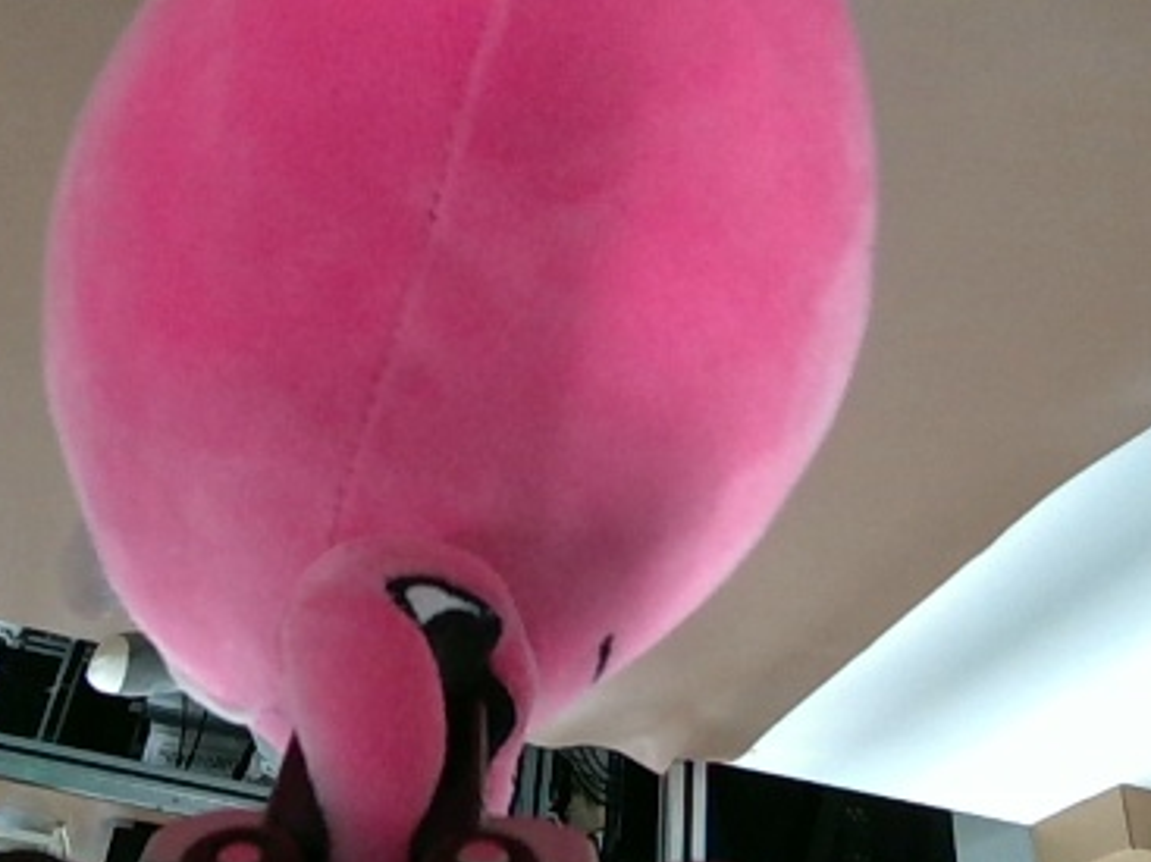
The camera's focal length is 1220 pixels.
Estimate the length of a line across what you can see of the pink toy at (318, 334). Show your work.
True size ≈ 12.4 cm
Opposite edges: (67, 173), (714, 587)
Size in the image = sqrt((714 - 67)^2 + (587 - 173)^2) = 768 px
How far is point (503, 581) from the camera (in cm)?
15.4
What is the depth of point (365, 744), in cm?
13.0
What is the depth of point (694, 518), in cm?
18.6
